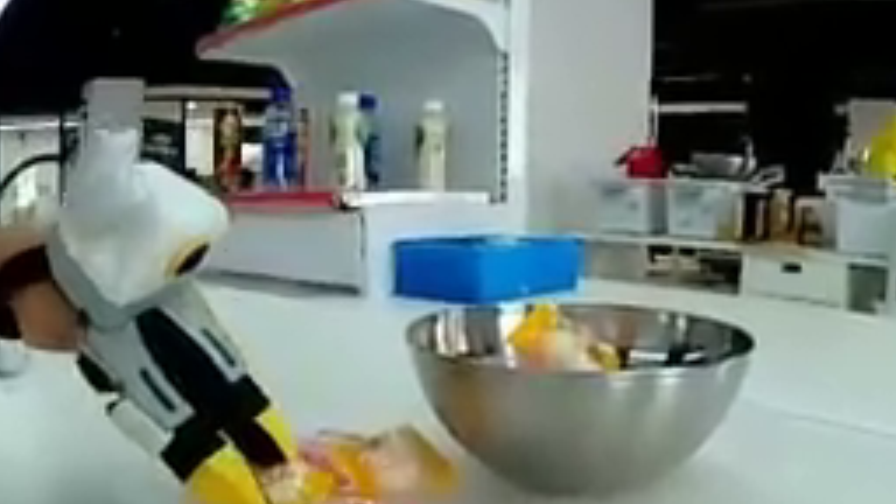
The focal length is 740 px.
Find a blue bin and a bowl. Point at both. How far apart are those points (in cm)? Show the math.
Blue bin: pixel (442, 271), depth ≈ 111.3 cm
Bowl: pixel (558, 432), depth ≈ 35.1 cm
Difference in the image plane ≈ 22.9 cm
Depth difference = 111.3 - 35.1 = 76.2 cm
Straight-line distance = √(difference in the image plane² + depth difference²) = √(22.9² + 76.2²) = 79.6 cm
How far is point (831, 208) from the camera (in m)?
2.401
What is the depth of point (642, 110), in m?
3.682
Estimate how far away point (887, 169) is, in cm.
223.6
